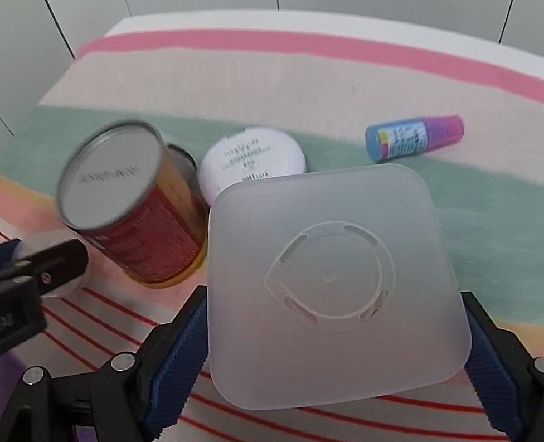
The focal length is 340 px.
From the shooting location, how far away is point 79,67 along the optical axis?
0.300 metres

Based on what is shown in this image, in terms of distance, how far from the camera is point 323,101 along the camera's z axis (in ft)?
0.682

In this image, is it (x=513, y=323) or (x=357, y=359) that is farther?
(x=513, y=323)

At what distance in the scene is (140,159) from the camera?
12.9cm

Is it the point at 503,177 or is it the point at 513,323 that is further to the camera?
the point at 503,177

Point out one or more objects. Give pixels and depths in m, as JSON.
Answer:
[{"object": "white round jar", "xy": [252, 162], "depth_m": 0.173}, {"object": "square frosted box", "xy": [335, 290], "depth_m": 0.104}, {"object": "red can", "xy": [135, 207], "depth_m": 0.119}]

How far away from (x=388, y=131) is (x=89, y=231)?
0.482 feet

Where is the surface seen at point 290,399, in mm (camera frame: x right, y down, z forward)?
(4, 56, 98)

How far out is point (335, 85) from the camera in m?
0.214

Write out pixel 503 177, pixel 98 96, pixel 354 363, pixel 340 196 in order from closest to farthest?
1. pixel 354 363
2. pixel 340 196
3. pixel 503 177
4. pixel 98 96

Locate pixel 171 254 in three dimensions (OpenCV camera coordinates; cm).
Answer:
(-4.5, 1.5, 14.9)

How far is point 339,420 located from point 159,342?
0.082 meters

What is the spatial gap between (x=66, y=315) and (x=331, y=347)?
154 mm

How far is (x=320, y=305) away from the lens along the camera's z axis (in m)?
0.103

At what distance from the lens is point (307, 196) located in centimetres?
12.0

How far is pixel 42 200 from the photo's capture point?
0.696ft

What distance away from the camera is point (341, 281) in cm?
10.5

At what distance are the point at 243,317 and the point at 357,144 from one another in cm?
12.4
